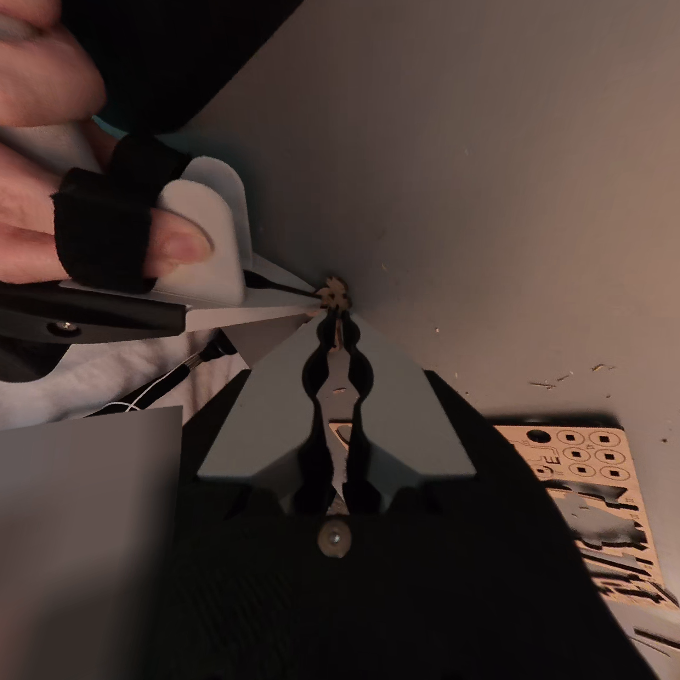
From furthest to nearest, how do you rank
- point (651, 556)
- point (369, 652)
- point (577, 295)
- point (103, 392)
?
point (103, 392)
point (651, 556)
point (577, 295)
point (369, 652)

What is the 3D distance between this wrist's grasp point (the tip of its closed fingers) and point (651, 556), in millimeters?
217

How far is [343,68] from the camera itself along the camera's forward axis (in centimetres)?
9.6

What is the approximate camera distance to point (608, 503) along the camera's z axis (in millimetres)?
152

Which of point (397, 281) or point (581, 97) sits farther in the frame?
point (397, 281)

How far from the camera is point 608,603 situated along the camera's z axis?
0.705 feet

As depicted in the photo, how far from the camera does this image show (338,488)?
0.322 meters

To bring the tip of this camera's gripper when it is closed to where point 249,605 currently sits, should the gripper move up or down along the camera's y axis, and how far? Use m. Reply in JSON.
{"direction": "down", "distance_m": 0.053}

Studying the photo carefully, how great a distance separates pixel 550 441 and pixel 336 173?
163 mm

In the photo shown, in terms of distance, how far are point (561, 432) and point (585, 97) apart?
132mm

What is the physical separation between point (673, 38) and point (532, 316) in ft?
0.257

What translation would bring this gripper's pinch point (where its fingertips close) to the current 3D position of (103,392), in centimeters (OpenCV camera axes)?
(-19.3, 5.6, 8.2)

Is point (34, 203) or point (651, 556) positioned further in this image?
point (651, 556)

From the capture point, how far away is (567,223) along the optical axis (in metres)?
0.094

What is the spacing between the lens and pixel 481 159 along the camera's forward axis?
0.094m

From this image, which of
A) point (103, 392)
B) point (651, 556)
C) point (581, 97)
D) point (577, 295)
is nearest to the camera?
point (581, 97)

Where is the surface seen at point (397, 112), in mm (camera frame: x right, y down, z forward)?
(19, -77, 97)

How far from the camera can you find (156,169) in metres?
0.110

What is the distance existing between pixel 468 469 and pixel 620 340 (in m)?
0.092

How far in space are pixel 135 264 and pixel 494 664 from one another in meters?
0.125

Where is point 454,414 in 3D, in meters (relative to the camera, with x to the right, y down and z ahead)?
(0.032, 0.021, 0.079)

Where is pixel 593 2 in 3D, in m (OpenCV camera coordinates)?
(0.060, -0.080, 0.067)

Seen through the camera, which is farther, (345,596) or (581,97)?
(581,97)

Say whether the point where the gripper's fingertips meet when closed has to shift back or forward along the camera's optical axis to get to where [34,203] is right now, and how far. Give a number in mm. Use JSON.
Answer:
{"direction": "back", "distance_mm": 75}

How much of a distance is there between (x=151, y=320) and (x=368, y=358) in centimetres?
8.7

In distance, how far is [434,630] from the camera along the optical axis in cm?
4.0

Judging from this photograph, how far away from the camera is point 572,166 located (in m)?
0.085
